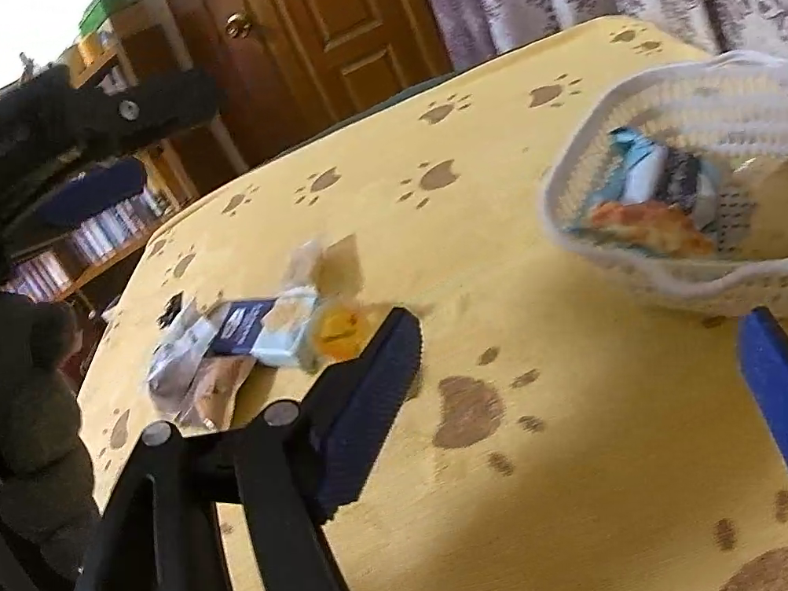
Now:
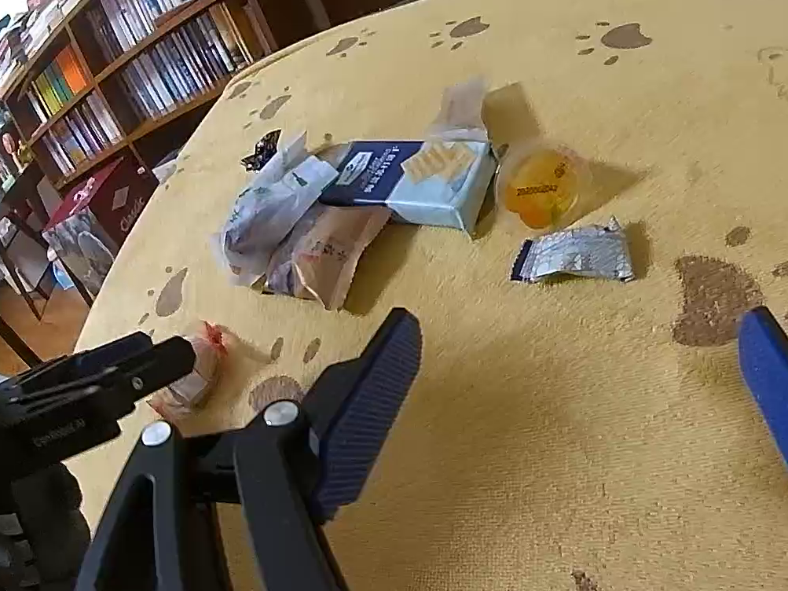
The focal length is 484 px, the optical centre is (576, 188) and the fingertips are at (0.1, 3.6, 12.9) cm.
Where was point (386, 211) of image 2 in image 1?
[252, 358]
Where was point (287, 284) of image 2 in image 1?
[194, 418]
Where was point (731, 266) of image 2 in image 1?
[480, 382]
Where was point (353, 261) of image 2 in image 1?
[232, 398]
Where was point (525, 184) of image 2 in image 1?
[329, 333]
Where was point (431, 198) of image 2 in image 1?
[279, 346]
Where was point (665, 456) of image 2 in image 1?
[425, 530]
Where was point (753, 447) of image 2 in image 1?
[488, 525]
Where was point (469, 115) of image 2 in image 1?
[304, 274]
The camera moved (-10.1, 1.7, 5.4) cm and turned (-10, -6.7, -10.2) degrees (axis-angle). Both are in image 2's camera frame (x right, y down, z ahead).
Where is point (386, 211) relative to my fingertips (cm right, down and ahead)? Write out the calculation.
In image 1: (252, 358)
Lens distortion: too large to triangulate
Depth by eye ≈ 24.7 cm
Right of the camera ≈ -10.2 cm
Down from the camera ≈ 1.3 cm
Offset = (right, down, depth) - fingertips = (-10.2, 1.3, 24.7) - (0.1, 3.6, 12.9) = (-10.3, -2.3, 11.8) cm
If I closed now, would that point be between the fingertips? no
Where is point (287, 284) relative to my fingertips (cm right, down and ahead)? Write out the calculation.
In image 1: (194, 418)
Lens distortion: too large to triangulate
Depth by eye ≈ 22.7 cm
Right of the camera ≈ -15.8 cm
Down from the camera ≈ 5.3 cm
Offset = (right, down, depth) - fingertips = (-15.8, 5.3, 22.7) - (0.1, 3.6, 12.9) = (-15.9, 1.7, 9.8) cm
If I closed now, would that point be between the fingertips? no
